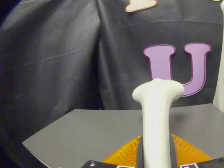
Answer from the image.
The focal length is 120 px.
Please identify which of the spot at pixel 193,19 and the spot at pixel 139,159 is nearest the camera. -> the spot at pixel 139,159
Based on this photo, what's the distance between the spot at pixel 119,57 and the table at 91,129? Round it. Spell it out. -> forty-three centimetres
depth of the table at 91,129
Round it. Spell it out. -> twenty-seven centimetres
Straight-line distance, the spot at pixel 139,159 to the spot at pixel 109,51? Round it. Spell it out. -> fifty-six centimetres
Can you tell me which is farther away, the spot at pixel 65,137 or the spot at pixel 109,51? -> the spot at pixel 109,51
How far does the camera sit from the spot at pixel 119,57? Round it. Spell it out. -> fifty-eight centimetres
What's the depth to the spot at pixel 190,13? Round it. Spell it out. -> thirty-eight centimetres
